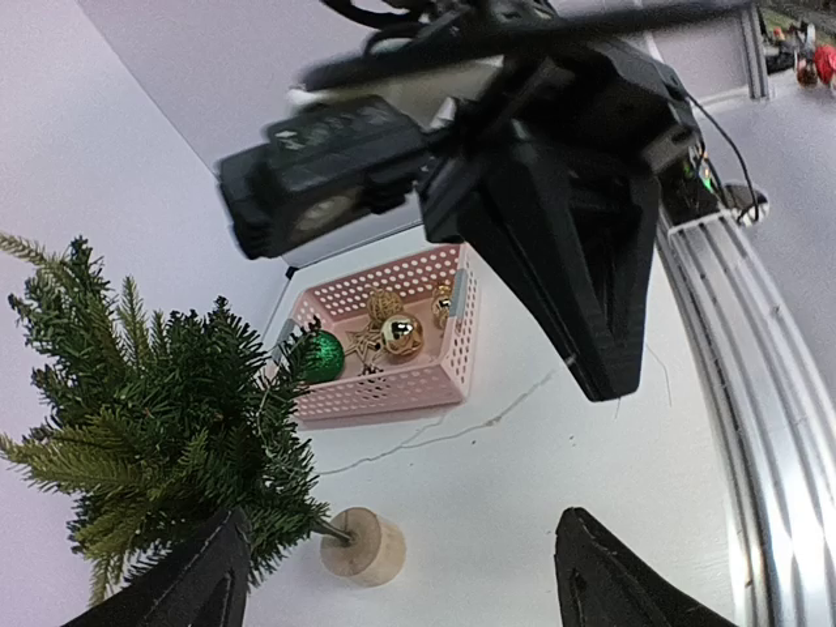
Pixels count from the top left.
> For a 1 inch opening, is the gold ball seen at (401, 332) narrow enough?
Nope
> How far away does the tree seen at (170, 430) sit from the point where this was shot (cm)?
21.5 centimeters
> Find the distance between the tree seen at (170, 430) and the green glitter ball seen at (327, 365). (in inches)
15.5 inches
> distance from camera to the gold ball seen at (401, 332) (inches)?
22.8 inches
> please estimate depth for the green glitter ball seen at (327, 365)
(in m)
0.609 meters
